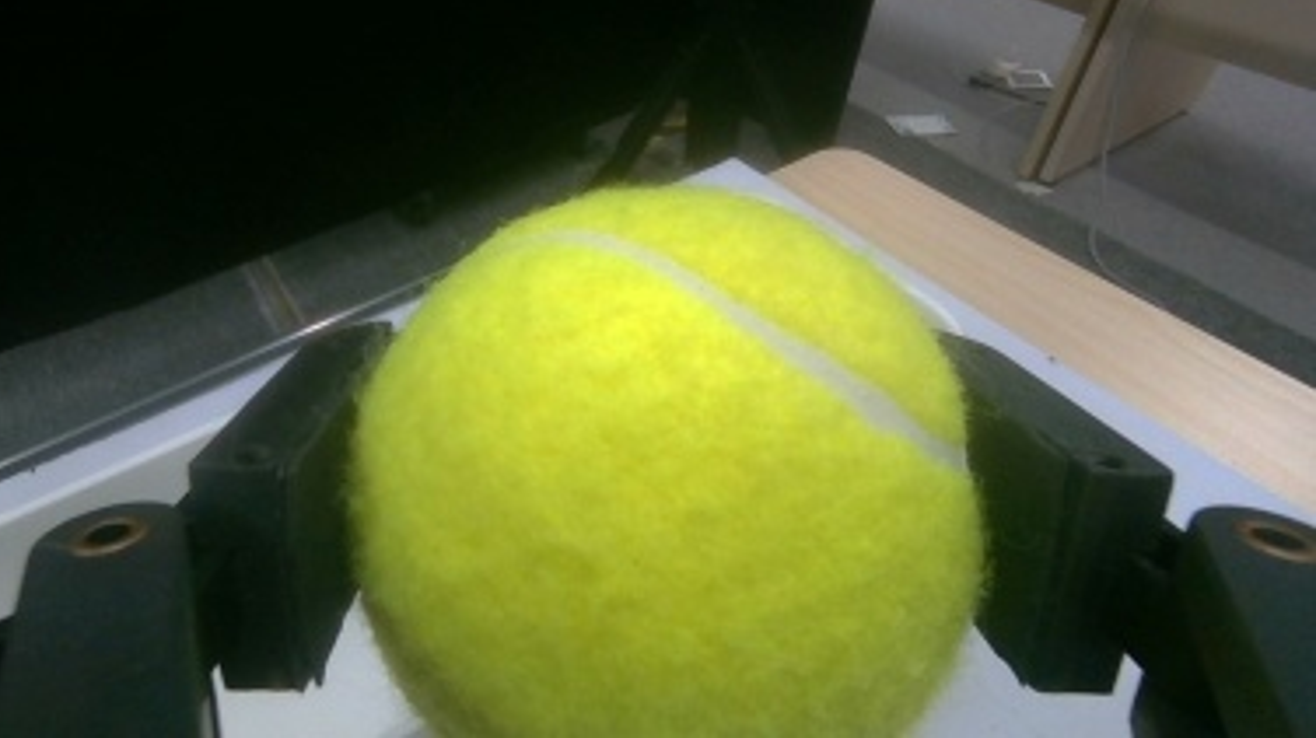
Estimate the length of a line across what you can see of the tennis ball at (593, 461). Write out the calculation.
Physical span ≈ 5.9 cm
Edge pixels: (355, 461), (964, 461)
Span in pixels = 964 - 355 = 609 px
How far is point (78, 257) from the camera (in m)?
1.050
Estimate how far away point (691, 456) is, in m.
0.064
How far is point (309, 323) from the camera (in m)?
1.280
